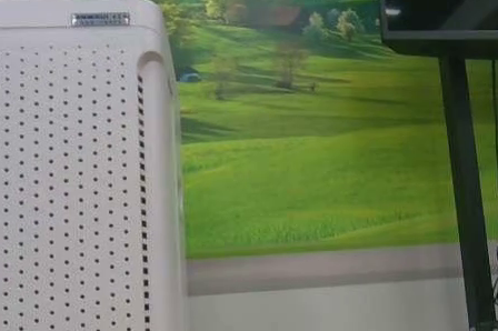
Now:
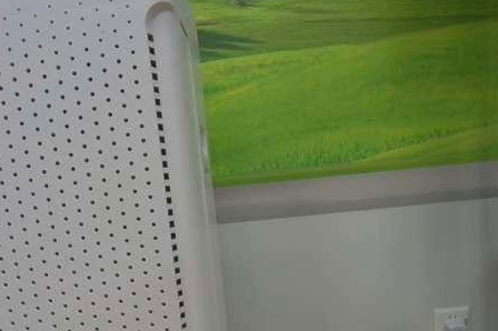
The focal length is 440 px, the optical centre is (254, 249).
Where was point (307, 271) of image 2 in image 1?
out of view
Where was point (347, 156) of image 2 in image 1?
[315, 234]
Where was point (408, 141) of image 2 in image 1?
[371, 222]
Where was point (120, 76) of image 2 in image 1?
[109, 108]
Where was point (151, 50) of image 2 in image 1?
[140, 93]
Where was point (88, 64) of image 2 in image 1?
[79, 97]
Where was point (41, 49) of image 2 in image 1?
[38, 81]
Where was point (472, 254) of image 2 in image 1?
out of view
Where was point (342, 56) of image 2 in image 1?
[309, 145]
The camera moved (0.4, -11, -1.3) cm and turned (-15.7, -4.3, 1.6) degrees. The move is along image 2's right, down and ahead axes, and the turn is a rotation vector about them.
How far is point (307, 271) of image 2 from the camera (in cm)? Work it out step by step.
In image 1: out of view, so can't triangulate
Estimated depth: about 105.6 cm
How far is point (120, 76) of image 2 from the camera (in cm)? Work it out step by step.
In image 1: (109, 108)
Lens distortion: small
Corrected for the turn = (109, 108) rotated by (15.7, 4.3, -1.6) degrees = (122, -32)
Disparity in y = -32 - 76 = -108 px
Pixels from centre = -32 - 249 = -281 px
Depth = (focal length * move down - pixels from centre * move ahead) / disparity = (440 * (-11) - (-281) * (-1.3)) / (-108) = (-4840 - 365.3) / (-108) = -5205.3 / (-108) = 48.2 cm
